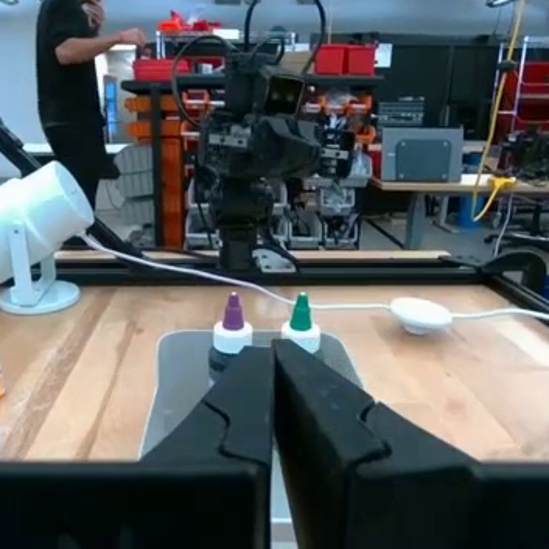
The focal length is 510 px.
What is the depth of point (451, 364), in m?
0.507
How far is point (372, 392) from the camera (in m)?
0.457
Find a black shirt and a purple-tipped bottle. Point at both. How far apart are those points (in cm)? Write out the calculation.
Black shirt: pixel (66, 81), depth ≈ 212.2 cm
Purple-tipped bottle: pixel (230, 330), depth ≈ 34.9 cm
Difference in the image plane ≈ 106.9 cm
Depth difference = 212.2 - 34.9 = 177.3 cm
Straight-line distance = √(difference in the image plane² + depth difference²) = √(106.9² + 177.3²) = 207.0 cm
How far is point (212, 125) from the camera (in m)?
0.535
